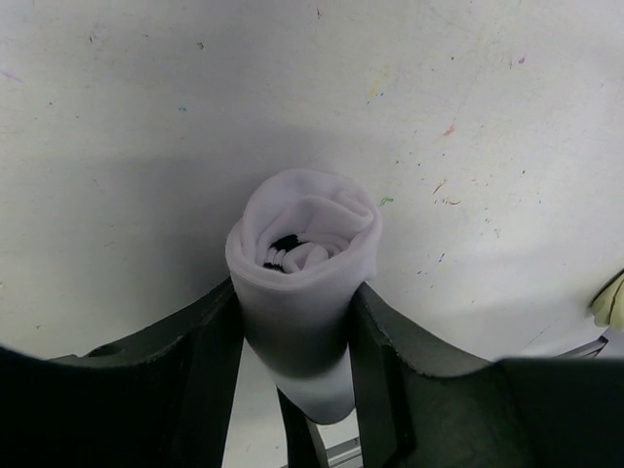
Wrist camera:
(1) State how much farther from the camera the spot at pixel [258, 233] is than the spot at pixel [506, 445]. Use m.
Solution: The depth of the spot at pixel [258, 233] minus the depth of the spot at pixel [506, 445] comes out to 0.092 meters.
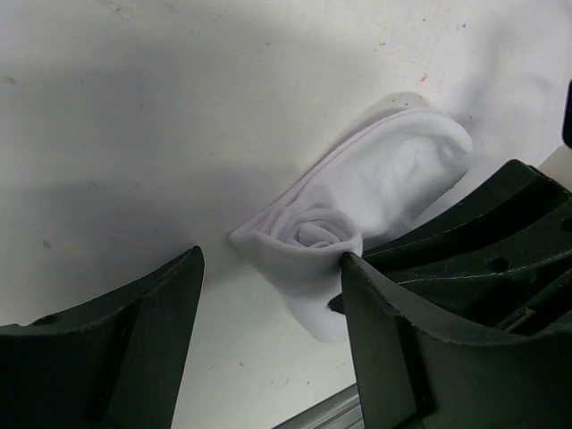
(2) State how much farther from the camera the spot at pixel [458, 258] is than the spot at pixel [85, 329]. Use m.
Solution: The depth of the spot at pixel [458, 258] minus the depth of the spot at pixel [85, 329] comes out to 0.103 meters.
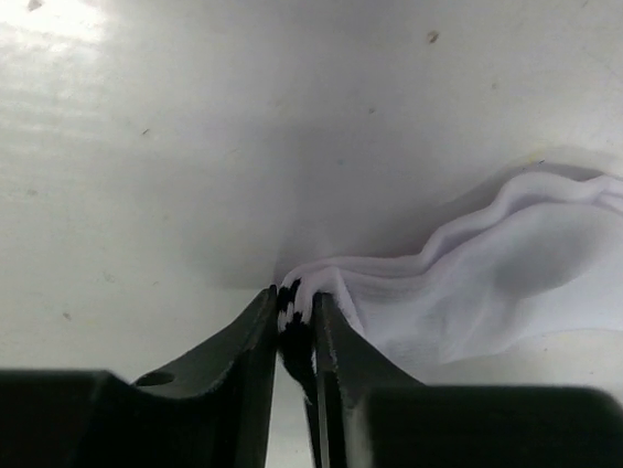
(3) State how much farther from the camera the spot at pixel [53, 287] is than the spot at pixel [50, 197]. Use m.
Solution: The depth of the spot at pixel [53, 287] minus the depth of the spot at pixel [50, 197] comes out to 0.021 meters.
